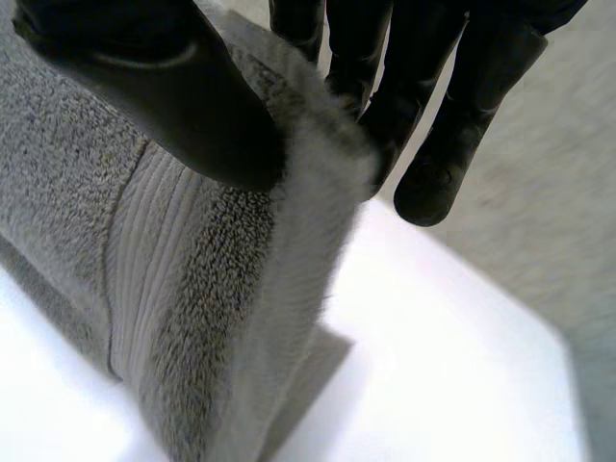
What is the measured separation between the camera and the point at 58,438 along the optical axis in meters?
0.222

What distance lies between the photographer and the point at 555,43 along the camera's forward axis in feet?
1.804

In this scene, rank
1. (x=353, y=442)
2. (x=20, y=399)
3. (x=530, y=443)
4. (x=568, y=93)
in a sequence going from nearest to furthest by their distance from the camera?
(x=20, y=399), (x=353, y=442), (x=530, y=443), (x=568, y=93)

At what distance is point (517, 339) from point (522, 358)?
0.043 metres

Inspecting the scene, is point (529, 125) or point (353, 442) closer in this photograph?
point (353, 442)

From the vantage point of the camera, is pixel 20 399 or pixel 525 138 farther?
pixel 525 138

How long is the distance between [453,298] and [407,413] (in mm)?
261

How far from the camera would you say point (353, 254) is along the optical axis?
53.1cm

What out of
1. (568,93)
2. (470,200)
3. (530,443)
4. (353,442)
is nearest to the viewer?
(353,442)

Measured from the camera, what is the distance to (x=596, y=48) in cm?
53.0

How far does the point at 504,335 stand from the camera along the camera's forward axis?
1.807 ft

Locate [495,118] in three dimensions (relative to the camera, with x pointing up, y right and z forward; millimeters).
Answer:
(177, 310, 612)

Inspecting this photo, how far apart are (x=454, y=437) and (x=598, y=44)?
1.830 ft

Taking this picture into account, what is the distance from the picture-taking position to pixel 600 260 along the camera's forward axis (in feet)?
1.948

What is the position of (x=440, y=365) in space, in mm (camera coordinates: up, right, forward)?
(-154, 152, 424)

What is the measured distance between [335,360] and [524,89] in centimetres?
51.2

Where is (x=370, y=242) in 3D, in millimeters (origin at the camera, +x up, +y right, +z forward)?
(-22, 100, 583)

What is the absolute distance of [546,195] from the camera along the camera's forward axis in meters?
0.606

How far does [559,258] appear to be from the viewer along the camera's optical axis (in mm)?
620

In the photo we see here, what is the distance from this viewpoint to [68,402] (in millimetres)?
236

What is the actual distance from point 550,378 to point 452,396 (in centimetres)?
22.4

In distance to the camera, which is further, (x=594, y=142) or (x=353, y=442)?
(x=594, y=142)

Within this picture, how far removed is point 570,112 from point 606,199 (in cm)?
14.4
